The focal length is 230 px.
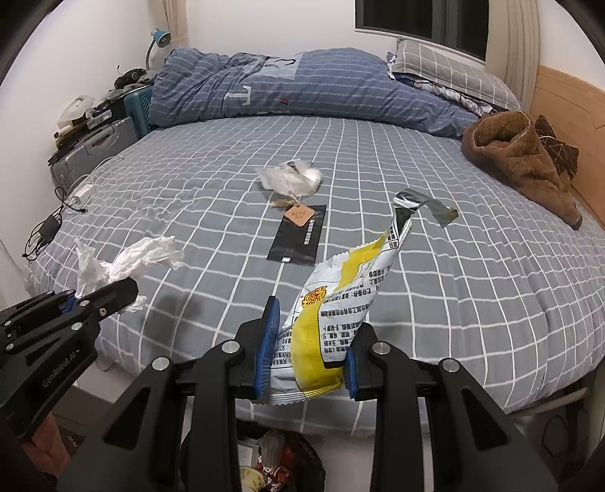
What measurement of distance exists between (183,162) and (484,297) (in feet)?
2.298

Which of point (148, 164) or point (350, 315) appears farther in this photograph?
point (148, 164)

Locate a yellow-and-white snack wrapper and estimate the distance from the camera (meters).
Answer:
[340, 302], 0.086 meters

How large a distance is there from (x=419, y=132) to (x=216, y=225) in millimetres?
826

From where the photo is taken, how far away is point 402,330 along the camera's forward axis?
0.685 feet

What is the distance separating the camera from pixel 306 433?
0.589ft

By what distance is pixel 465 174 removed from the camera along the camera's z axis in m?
0.492

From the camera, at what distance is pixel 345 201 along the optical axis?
0.375 meters

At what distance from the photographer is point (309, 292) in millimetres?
122

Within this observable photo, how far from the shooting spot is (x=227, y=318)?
0.225 metres

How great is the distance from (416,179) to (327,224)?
0.260 meters

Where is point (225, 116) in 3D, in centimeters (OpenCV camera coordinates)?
(-37.1, -58.2, 88.0)

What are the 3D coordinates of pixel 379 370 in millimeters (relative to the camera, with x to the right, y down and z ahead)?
(24, 41, 67)

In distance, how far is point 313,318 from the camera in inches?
3.52

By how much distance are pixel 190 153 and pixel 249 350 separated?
2.232 feet

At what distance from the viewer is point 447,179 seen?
46.2cm

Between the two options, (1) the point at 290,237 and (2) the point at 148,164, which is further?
(2) the point at 148,164

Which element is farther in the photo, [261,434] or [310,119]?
[310,119]
